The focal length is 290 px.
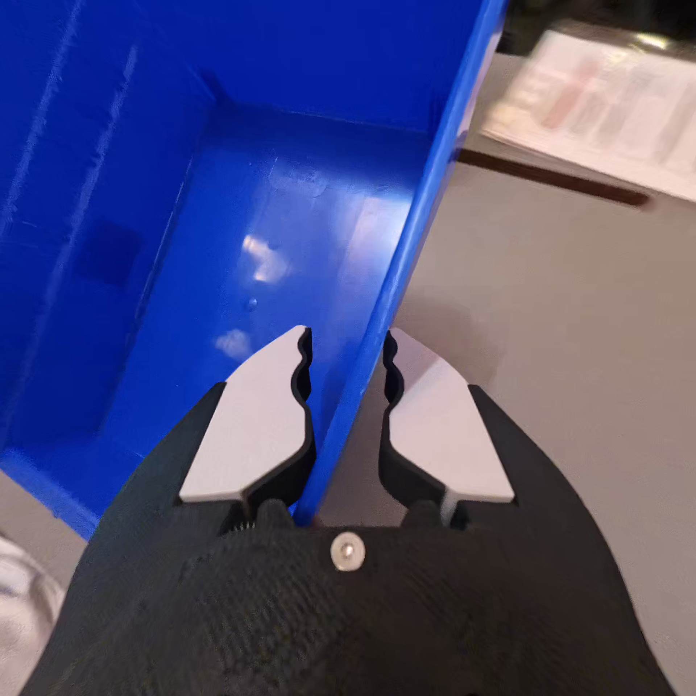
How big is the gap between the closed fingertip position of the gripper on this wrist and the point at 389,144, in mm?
119

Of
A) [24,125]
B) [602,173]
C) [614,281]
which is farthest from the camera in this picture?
[602,173]

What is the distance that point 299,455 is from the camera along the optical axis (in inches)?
2.78

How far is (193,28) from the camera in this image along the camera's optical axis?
16.4cm

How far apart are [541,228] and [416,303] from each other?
0.154m

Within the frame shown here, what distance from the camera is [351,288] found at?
0.174 meters

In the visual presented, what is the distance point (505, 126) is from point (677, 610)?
47.4 centimetres

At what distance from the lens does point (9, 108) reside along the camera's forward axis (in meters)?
0.134

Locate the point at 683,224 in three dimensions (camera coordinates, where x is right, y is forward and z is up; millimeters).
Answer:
(329, 287, 122)

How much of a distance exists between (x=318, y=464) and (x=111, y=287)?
7.76 inches

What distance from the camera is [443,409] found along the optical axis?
0.084 metres

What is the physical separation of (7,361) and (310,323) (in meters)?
0.168

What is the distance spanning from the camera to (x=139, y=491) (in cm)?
6.3

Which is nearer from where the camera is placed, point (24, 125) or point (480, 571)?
point (480, 571)

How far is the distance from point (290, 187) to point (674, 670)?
0.425 metres

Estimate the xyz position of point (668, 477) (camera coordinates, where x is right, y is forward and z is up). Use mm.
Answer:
(259, 236, -105)

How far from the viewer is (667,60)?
1.104ft

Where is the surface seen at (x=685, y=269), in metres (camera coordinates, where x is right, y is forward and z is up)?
(0.318, 0.275, 0.074)

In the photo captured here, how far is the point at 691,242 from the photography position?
0.281 m

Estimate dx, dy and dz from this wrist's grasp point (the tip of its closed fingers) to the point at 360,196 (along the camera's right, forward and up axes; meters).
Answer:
(0.007, 0.031, 0.084)

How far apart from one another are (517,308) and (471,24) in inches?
8.96

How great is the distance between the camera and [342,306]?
6.87 inches

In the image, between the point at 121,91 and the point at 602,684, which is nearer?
the point at 602,684

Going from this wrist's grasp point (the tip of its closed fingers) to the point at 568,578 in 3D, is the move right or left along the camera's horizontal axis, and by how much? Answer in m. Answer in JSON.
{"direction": "right", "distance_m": 0.037}

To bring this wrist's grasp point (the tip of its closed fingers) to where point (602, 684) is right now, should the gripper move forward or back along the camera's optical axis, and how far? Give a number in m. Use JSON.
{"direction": "back", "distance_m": 0.108}

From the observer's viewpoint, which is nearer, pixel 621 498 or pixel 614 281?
pixel 621 498

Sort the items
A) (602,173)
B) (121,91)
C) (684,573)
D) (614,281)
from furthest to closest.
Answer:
(602,173) → (614,281) → (684,573) → (121,91)
